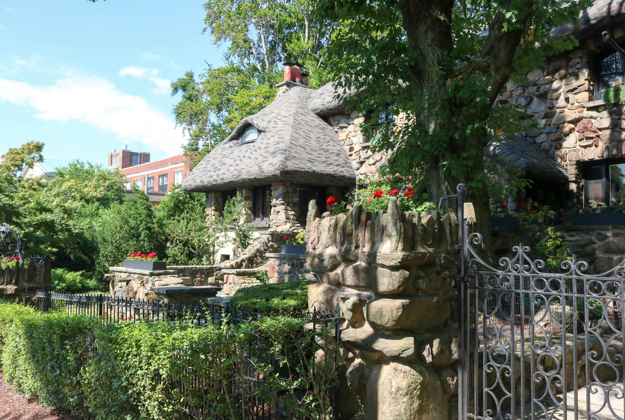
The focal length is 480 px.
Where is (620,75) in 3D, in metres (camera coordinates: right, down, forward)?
(6.67, -2.90, 10.38)

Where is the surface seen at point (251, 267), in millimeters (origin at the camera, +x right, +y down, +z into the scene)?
(-1713, 1628, 13671)

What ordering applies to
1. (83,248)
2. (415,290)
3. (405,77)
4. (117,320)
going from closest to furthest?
(415,290)
(117,320)
(405,77)
(83,248)

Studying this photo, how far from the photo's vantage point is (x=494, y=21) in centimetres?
666

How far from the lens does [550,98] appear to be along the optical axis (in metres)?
11.1

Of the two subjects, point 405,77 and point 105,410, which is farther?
point 405,77

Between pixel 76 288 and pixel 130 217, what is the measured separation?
3.04 meters

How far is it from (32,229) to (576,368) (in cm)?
1290

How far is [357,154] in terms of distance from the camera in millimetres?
15628

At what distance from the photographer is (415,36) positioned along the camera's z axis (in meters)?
6.86

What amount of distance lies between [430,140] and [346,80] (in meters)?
1.82

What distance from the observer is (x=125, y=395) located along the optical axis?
4354 millimetres

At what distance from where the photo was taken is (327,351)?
14.4 feet

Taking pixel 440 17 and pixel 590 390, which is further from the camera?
pixel 440 17

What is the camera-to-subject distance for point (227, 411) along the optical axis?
4054 mm

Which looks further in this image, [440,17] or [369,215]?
[440,17]

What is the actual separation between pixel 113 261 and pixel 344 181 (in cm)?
871

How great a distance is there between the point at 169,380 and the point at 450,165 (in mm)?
4431

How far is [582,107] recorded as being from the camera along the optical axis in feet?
34.8

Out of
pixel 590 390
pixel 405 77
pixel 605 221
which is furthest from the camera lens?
pixel 605 221

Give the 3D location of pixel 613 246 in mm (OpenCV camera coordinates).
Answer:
(5554, 676, 8904)

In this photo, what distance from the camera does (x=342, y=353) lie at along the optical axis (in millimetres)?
4535

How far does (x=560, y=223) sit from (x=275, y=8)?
836 inches
